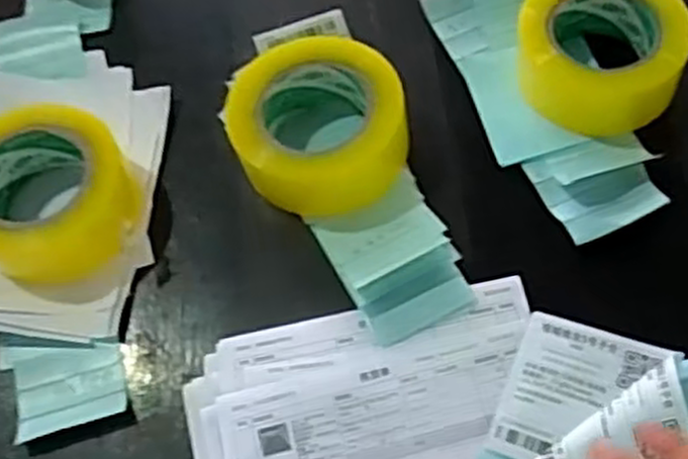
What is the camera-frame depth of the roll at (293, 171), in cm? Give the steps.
Opposite edges: (224, 128), (408, 128)
Actual span parallel to the image plane ~ 13.2 cm
Span in pixels = 408 - 224 = 184 px
Focal length ~ 810 px
Depth = focal length * actual span / span in pixels = 810 * 13.2 / 184 = 58.1 cm
